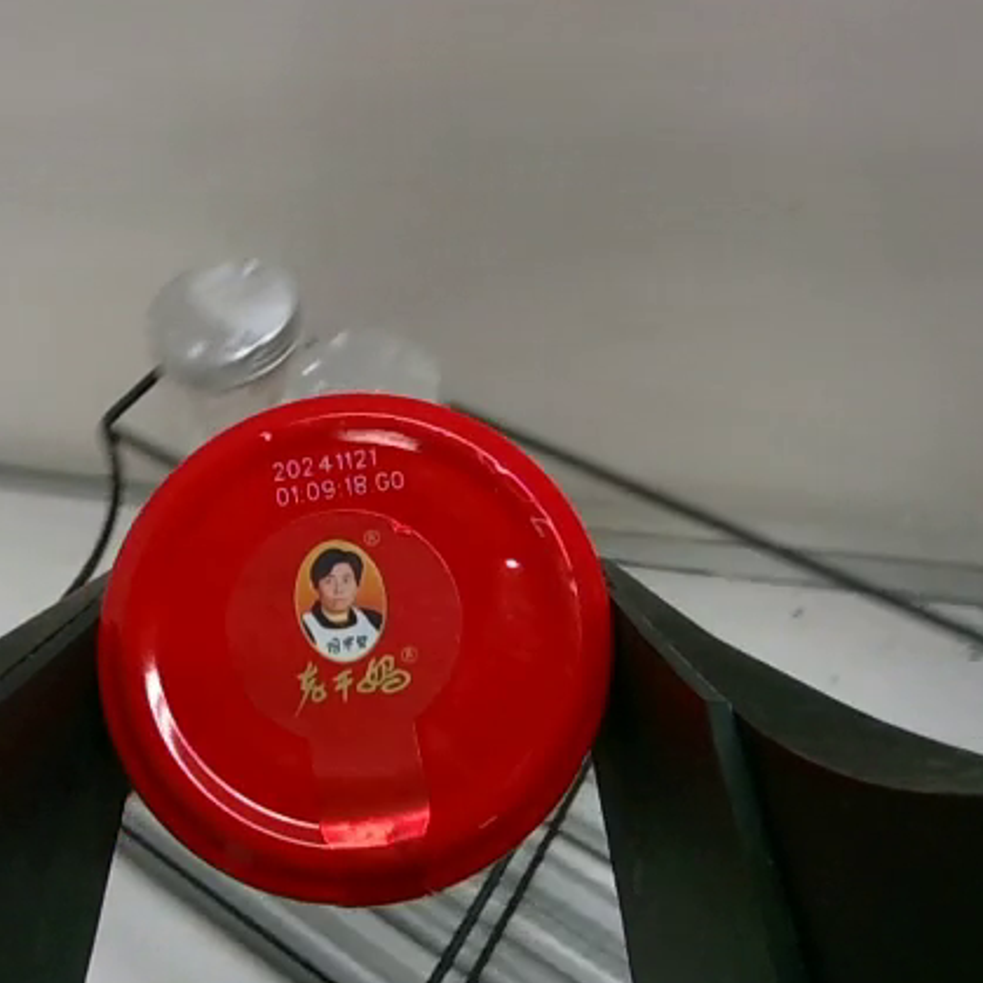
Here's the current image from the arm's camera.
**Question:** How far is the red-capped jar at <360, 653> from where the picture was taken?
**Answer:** 11.0 centimeters

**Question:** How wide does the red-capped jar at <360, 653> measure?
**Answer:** 6.2 centimeters

